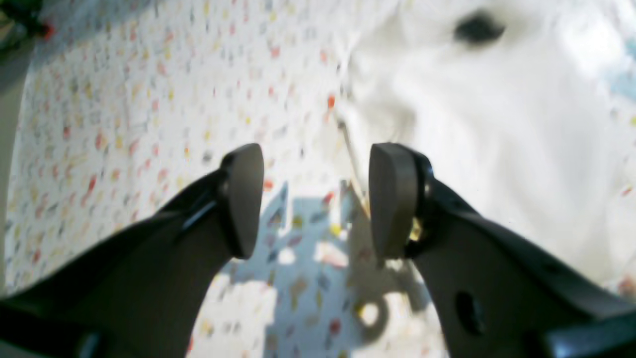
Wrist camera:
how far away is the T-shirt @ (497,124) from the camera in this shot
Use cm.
23.8 centimetres
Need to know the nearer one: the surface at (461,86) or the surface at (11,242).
the surface at (461,86)
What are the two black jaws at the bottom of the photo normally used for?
Gripping and holding things
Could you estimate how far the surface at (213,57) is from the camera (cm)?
34.4 centimetres
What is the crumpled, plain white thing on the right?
A piece of white fabric, perhaps a garment
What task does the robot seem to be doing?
It seems to be handling or folding a piece of white cloth.
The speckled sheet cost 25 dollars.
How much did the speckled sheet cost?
The speckled sheet cost 25 dollars.
